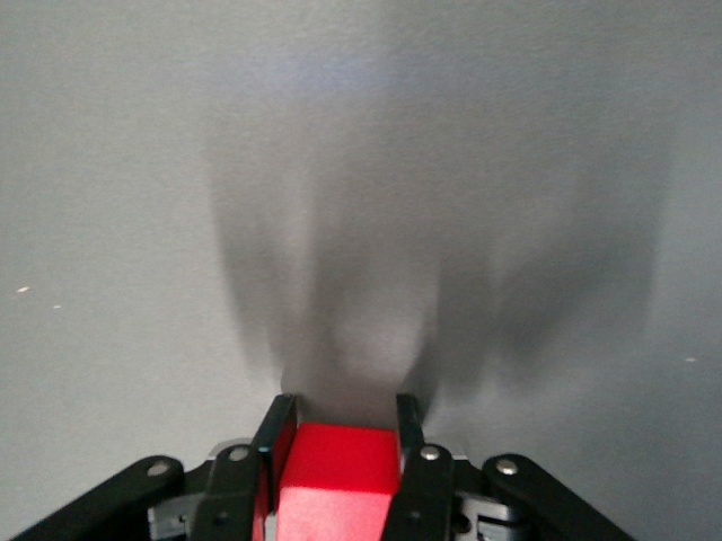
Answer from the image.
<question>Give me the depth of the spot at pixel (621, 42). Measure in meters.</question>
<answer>about 0.12 m</answer>
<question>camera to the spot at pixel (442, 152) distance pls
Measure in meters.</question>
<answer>about 0.13 m</answer>
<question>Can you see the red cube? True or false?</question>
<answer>true</answer>
